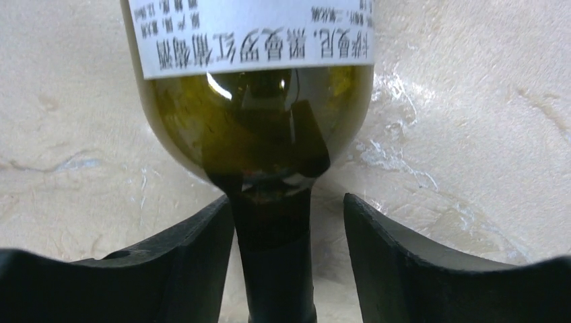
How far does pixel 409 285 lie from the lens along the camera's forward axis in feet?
0.229

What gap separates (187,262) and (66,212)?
0.118m

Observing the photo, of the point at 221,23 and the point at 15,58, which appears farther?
the point at 15,58

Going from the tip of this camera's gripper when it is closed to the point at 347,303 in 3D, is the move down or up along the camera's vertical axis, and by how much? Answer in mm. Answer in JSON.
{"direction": "down", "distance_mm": 54}

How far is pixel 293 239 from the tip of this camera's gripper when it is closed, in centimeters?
2.4

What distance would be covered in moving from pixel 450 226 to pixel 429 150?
1.77 inches

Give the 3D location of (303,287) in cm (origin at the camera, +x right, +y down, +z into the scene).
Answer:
(0.6, 5.7, 13.6)

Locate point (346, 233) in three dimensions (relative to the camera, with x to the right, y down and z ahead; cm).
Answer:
(2.8, 3.4, 14.8)

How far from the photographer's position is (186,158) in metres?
0.097

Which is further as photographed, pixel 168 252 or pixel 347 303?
pixel 347 303

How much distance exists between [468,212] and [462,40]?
86 mm

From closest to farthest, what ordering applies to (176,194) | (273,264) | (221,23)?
(221,23) < (273,264) < (176,194)

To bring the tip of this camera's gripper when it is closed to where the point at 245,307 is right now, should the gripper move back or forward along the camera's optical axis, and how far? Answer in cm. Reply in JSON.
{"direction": "forward", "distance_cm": 2.4}

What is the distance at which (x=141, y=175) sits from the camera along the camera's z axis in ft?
0.490

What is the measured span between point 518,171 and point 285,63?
137mm

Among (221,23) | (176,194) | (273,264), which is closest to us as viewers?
(221,23)

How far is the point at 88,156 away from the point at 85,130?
0.043 feet

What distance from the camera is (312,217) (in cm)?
15.5

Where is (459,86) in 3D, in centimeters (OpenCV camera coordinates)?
(7.8, -3.7, 13.5)

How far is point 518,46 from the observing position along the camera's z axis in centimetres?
13.0

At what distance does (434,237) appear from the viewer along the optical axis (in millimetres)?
157

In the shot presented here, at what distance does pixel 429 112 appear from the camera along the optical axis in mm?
138

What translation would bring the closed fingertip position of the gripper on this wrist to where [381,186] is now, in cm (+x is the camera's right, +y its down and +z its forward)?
(4.8, -1.6, 0.1)

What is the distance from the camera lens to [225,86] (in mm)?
81

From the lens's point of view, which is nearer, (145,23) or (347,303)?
(145,23)

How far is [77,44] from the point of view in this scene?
0.132 m
